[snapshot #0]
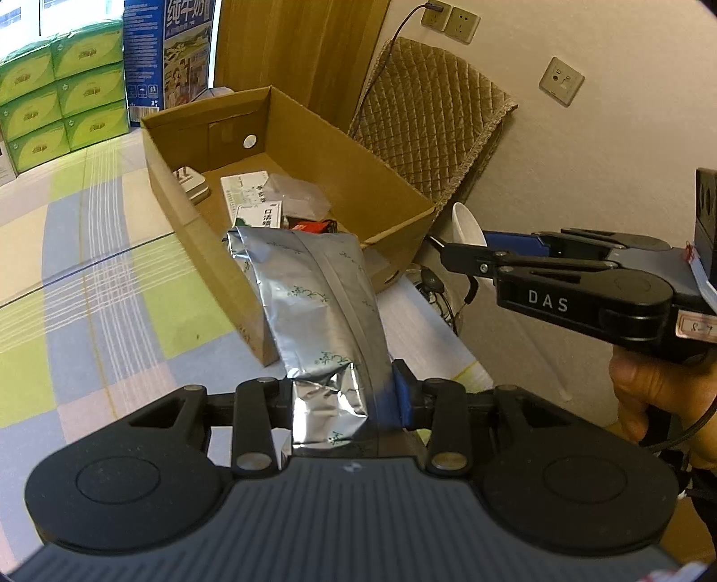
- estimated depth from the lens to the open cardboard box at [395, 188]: 0.372m
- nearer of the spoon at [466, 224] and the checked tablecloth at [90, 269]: the spoon
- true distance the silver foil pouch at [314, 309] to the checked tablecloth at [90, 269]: 0.394m
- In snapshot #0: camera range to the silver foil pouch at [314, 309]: 0.121m
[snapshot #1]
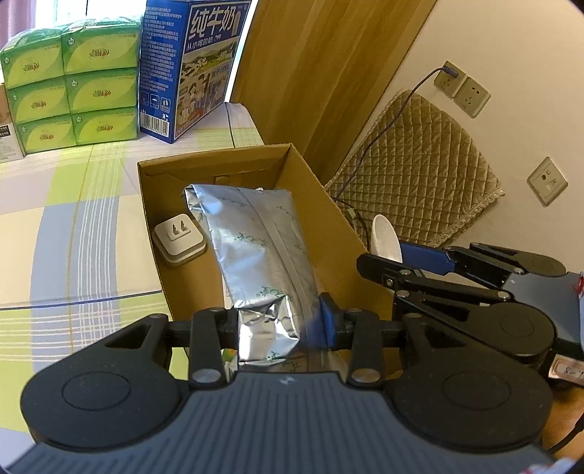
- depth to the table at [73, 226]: 0.327m
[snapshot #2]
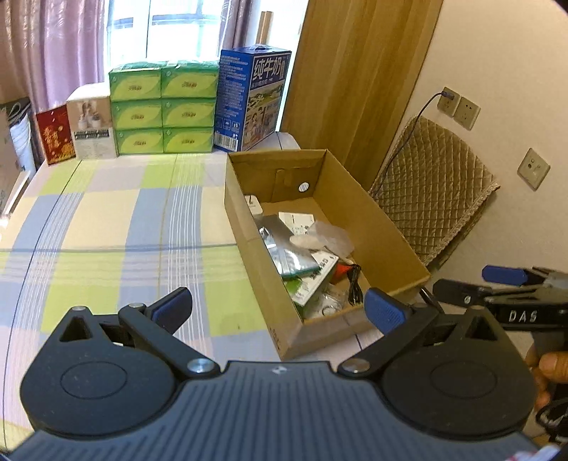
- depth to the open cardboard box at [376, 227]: 0.433m
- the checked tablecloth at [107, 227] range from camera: 0.450m
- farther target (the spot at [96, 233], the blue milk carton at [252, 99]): the blue milk carton at [252, 99]
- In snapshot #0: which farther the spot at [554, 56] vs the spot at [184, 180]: the spot at [554, 56]
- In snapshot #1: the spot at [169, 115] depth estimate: 0.435m
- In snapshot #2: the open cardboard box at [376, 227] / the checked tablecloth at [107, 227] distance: 0.510m
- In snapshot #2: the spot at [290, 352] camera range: 0.317m
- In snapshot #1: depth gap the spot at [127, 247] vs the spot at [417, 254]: 0.153m
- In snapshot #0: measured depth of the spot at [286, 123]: 0.468m
